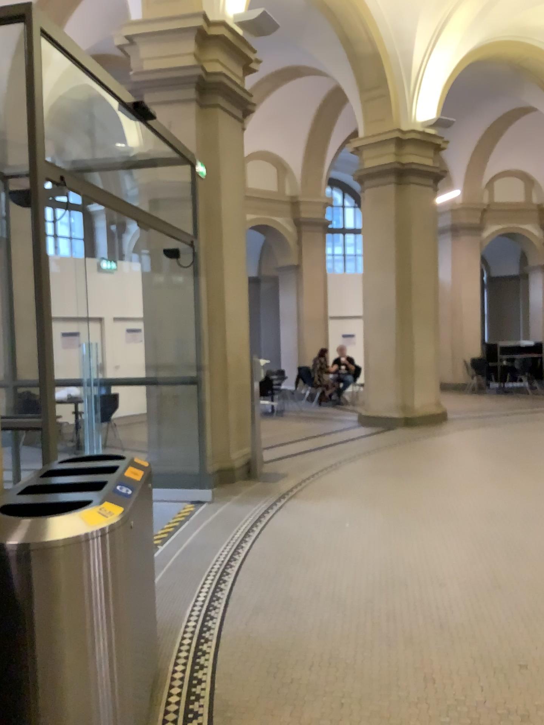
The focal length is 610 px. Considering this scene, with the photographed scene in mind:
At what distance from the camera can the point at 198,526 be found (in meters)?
4.92

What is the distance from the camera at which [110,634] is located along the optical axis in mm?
1970

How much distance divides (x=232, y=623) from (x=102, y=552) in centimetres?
161

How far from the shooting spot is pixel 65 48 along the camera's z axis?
137 inches

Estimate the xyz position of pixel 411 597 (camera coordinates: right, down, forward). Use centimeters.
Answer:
(79, 137, 354)

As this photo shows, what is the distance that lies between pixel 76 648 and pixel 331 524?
10.7 ft

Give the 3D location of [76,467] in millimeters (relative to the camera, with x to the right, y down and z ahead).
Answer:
(-840, 457, 2617)

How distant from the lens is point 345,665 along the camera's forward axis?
2844 mm

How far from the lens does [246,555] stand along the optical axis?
428 centimetres

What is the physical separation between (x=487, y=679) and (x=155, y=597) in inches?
73.5

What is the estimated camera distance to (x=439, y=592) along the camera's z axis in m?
3.60

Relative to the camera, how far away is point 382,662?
2859mm

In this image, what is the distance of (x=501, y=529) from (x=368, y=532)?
3.28ft

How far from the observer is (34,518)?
1.92 metres

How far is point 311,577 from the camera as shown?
3.86 m

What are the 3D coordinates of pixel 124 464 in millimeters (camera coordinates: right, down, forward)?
(-652, 458, 2691)
